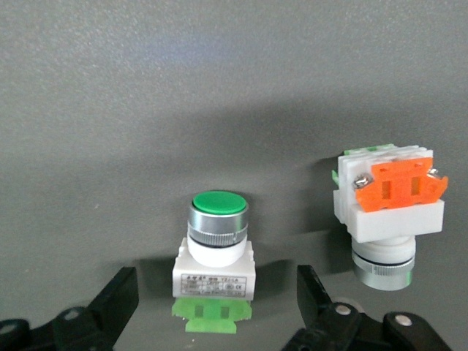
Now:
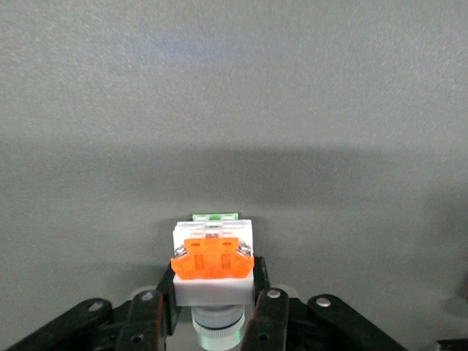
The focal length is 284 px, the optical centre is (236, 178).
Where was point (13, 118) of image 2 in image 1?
[127, 85]
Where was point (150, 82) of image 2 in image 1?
[261, 10]
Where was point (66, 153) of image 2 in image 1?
[183, 113]
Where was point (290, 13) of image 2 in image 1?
out of view
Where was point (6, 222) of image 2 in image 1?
[137, 198]
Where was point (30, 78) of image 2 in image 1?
[136, 37]
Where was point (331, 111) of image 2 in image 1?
out of view
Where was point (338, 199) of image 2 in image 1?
out of view
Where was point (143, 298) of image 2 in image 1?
on the gripper
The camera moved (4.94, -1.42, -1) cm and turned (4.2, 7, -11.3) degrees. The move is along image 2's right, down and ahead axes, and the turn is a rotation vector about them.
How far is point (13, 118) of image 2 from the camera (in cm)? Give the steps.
In image 1: (127, 85)
Lens distortion: small
With the camera's turn undone = (127, 85) rotated by (-4.2, -7, 11.3) degrees = (108, 80)
Parallax in x = 108 − 13 = 95 px
Pixels from centre = 108 − 236 = -128 px
Depth = (focal length × move right − pixels from centre × move ahead) / parallax = (284 × 4.94 − (-128) × (-1)) / 95 = (1402.96 − 128) / 95 = 1274.96 / 95 = 13.4 cm
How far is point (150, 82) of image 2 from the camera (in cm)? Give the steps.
In image 1: (261, 10)
Lens distortion: small
With the camera's turn undone = (261, 10) rotated by (-4.2, -7, 11.3) degrees = (255, 43)
Parallax in x = 255 − 150 = 105 px
Pixels from centre = 255 − 236 = 19 px
Depth = (focal length × move right − pixels from centre × move ahead) / parallax = (284 × 4.94 − 19 × (-1)) / 105 = (1402.96 − (-19)) / 105 = 1421.96 / 105 = 13.5 cm
